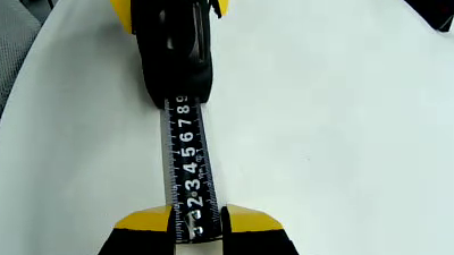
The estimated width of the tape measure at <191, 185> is 0.9 inches.
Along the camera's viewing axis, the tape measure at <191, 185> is 4.8 inches out.
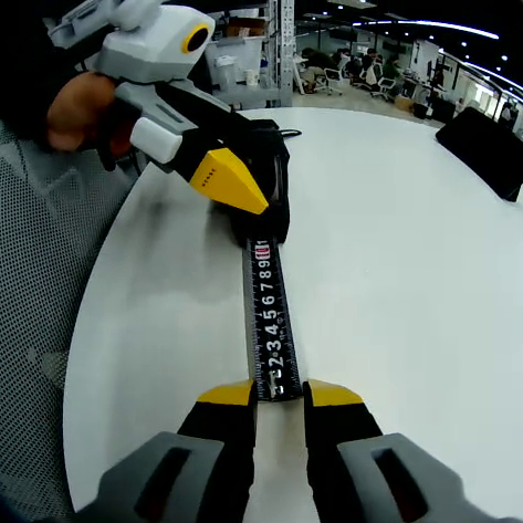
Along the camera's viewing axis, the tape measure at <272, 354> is 4.8 inches out.
